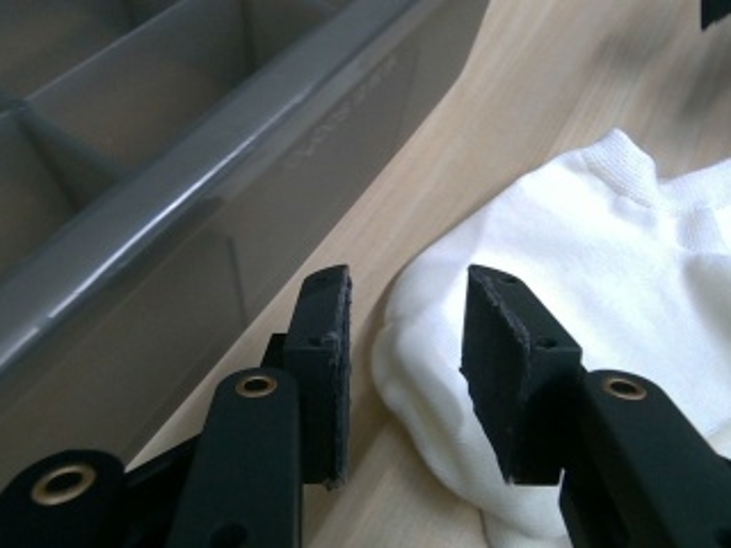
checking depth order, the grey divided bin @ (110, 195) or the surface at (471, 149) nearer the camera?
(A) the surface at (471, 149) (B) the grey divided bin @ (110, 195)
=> (B)
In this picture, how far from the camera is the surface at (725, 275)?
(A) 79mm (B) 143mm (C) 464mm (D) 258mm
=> (B)
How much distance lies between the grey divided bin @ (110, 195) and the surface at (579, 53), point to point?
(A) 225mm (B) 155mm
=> (A)
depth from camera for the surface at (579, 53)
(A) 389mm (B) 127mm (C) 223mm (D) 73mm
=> (C)
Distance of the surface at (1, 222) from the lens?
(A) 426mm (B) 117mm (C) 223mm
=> (B)
